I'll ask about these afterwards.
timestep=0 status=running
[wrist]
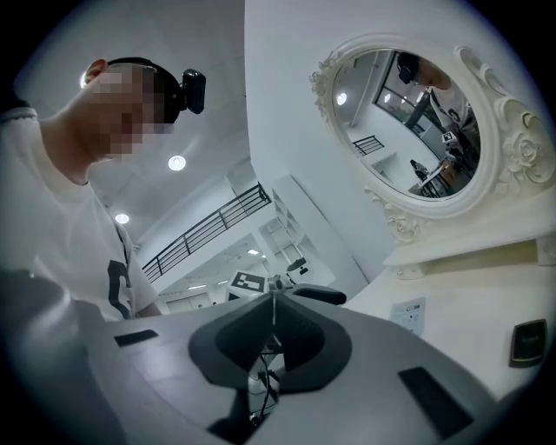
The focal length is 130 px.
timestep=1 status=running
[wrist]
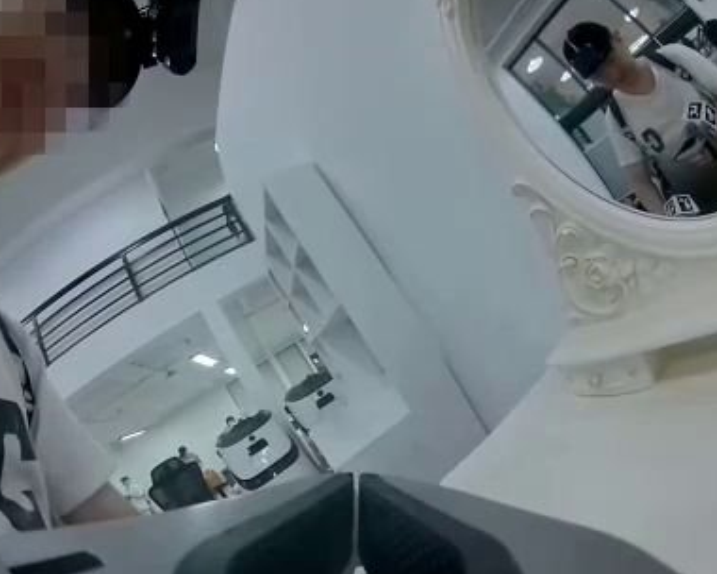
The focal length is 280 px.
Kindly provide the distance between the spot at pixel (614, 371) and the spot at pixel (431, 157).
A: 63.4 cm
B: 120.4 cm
A
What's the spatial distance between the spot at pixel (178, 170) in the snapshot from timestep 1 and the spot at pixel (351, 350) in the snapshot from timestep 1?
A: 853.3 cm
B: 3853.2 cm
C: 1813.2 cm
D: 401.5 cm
D
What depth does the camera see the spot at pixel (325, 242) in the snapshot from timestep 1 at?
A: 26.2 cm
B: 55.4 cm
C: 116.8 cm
C
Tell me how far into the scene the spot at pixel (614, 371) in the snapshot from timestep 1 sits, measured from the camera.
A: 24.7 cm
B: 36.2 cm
B
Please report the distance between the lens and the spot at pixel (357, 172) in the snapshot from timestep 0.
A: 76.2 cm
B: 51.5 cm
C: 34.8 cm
B
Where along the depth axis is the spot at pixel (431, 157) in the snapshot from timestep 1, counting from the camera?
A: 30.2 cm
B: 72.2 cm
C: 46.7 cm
B
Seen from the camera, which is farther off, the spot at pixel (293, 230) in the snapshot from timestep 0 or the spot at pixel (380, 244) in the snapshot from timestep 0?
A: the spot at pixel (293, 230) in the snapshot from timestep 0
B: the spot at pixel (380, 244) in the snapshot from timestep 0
A
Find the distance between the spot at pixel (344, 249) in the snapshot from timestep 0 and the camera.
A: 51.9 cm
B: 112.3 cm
B
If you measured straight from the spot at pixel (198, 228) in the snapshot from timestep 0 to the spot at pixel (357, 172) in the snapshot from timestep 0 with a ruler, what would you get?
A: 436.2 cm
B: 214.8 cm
A
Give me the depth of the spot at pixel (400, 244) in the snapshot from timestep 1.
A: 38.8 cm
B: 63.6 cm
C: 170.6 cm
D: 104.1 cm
D
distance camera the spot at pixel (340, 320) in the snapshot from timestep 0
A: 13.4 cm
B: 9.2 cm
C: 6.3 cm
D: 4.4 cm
C
